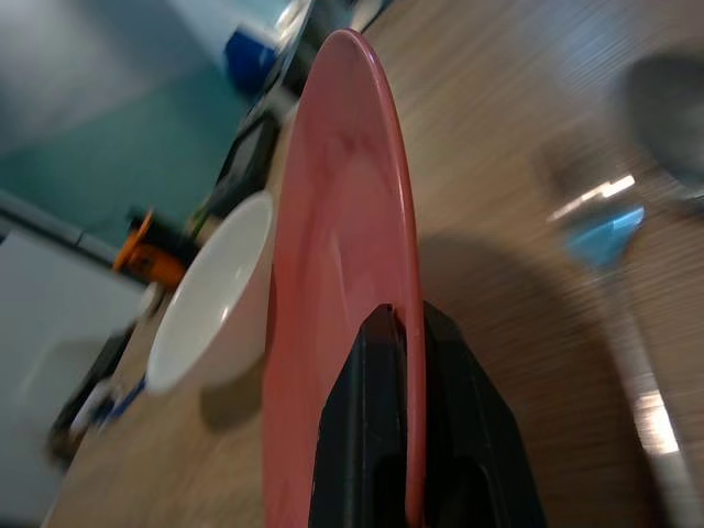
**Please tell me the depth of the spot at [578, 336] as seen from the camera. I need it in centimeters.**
14.1

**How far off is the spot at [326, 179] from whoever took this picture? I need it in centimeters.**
18.7

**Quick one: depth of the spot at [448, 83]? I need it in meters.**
0.324

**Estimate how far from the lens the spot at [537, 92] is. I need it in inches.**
9.2

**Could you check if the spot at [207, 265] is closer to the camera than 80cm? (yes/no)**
yes

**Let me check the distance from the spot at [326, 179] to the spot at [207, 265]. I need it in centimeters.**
24.3

